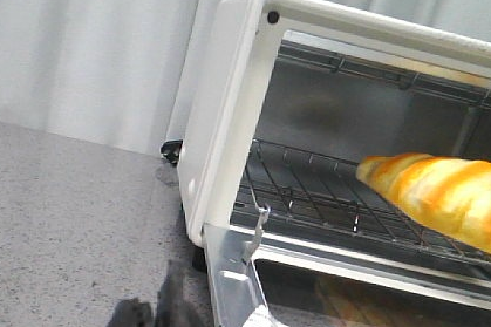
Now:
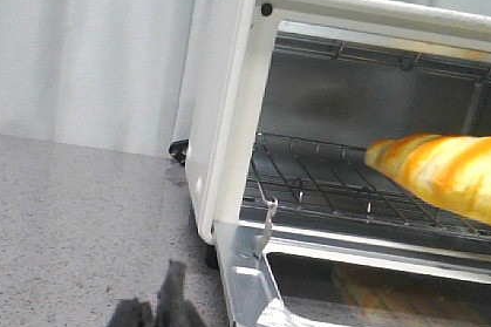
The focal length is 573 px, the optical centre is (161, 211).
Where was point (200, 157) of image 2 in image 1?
[194, 159]
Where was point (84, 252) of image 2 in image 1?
[72, 245]
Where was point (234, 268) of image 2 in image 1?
[222, 272]
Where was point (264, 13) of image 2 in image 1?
[270, 21]
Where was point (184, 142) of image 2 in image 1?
[177, 142]
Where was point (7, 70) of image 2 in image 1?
[5, 56]
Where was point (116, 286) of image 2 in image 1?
[102, 281]
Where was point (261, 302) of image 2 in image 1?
[248, 308]
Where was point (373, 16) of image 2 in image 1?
[377, 33]
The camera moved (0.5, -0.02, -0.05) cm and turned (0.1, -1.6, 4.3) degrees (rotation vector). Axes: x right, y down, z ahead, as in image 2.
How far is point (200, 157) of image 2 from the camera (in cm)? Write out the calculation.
Match in image 1: (194, 159)
Lens distortion: small
With the camera's turn undone = (194, 159) rotated by (-0.1, 1.6, -4.3) degrees = (206, 157)
Parallax in x = 206 - 200 = 6 px, too small to triangulate
Depth ≈ 46.5 cm
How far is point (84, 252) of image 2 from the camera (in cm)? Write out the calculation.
Match in image 1: (72, 245)
Lens distortion: small
With the camera's turn undone = (72, 245) rotated by (-0.1, 1.6, -4.3) degrees = (91, 252)
Parallax in x = 91 - 84 = 7 px, too small to triangulate
Depth ≈ 43.1 cm
